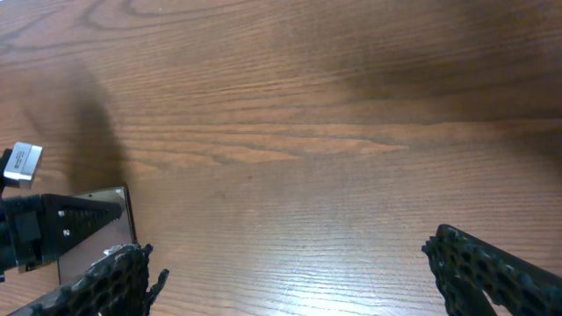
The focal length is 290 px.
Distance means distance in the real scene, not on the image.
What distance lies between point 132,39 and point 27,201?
9.82 inches

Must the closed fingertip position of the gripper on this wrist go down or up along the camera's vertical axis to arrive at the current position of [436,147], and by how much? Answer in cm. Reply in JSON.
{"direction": "up", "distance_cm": 4.3}

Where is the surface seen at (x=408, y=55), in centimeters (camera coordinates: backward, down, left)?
(-27.5, -9.8, -12.7)

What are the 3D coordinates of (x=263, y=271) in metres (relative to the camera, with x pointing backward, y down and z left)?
(-0.294, 0.119, 0.015)

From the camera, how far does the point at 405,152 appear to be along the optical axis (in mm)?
265

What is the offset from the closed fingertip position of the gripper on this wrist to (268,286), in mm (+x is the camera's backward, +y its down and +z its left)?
(-195, 98, 10)

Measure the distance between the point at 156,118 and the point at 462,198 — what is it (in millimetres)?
351

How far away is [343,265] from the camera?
0.269 meters

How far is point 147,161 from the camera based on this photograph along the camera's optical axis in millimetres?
365

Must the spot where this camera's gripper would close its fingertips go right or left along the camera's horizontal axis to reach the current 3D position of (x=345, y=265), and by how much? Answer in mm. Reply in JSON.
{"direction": "right", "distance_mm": 64}

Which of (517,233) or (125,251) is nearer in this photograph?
(125,251)

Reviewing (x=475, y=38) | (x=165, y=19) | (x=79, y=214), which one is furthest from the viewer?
(x=165, y=19)

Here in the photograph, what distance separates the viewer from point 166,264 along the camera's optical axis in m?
0.334

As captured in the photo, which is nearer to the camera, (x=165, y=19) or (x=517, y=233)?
(x=517, y=233)

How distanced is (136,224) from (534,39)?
45.4 cm

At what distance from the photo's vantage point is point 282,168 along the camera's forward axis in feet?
0.993

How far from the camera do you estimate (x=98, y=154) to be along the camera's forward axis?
395mm

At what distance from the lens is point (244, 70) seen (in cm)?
33.5

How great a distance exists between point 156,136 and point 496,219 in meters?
0.370

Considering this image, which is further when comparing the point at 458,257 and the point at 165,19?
the point at 165,19

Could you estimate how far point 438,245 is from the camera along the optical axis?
89mm

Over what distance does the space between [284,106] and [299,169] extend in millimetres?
71

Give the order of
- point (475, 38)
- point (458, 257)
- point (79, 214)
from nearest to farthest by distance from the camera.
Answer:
point (458, 257) → point (475, 38) → point (79, 214)

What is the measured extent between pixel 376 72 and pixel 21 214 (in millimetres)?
367

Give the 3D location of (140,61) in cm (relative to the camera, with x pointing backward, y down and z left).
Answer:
(-39.3, -13.1, 19.2)

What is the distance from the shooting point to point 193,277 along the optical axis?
320 mm

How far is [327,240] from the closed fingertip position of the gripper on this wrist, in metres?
0.194
